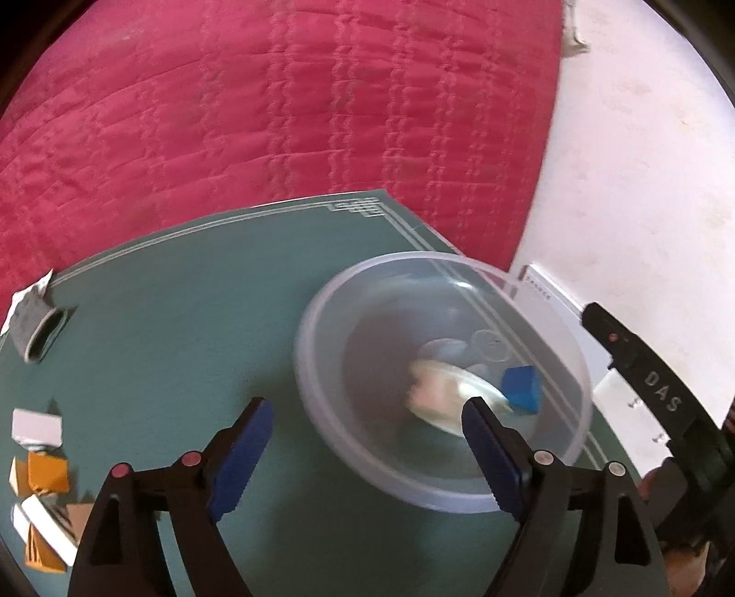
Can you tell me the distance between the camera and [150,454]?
136 mm

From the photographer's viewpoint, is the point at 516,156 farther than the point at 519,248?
No

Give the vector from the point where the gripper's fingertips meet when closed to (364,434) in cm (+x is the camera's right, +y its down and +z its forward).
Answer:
(-0.2, 3.5, 3.8)

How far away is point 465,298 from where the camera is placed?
0.27 m

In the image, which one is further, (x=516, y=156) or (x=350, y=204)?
(x=516, y=156)

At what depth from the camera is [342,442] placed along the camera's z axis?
13.3cm

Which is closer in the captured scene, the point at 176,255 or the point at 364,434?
the point at 364,434

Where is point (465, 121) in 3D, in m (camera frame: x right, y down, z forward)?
(0.190, -0.397, 0.434)

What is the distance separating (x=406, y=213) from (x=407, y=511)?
38.6cm

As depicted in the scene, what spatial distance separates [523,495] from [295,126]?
47.8 centimetres

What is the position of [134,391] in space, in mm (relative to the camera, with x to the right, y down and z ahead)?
(-189, 56, 166)

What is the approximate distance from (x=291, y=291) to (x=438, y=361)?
0.490 feet

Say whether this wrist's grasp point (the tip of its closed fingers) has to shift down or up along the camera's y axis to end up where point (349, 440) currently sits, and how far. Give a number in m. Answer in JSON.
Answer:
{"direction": "down", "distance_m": 0.024}

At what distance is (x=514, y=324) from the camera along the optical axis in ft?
0.82

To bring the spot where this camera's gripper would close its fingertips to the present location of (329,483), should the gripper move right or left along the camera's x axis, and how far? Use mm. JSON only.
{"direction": "left", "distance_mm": 23}

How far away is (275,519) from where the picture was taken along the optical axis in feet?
0.42

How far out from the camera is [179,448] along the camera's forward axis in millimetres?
145

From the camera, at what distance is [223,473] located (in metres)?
0.07

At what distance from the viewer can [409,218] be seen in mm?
391

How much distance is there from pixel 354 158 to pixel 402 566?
517mm

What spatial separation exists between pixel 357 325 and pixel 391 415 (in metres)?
0.08

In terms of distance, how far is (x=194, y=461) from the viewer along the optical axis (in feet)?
0.21

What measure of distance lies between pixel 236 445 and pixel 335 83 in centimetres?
46.9

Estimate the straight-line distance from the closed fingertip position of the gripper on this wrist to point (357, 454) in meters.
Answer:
0.03

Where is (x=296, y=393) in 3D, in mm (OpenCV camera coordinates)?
(-51, 50, 189)

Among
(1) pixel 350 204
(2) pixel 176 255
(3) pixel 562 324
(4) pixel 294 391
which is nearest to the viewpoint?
(4) pixel 294 391

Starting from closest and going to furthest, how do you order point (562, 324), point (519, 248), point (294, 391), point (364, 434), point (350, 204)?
point (364, 434)
point (294, 391)
point (562, 324)
point (350, 204)
point (519, 248)
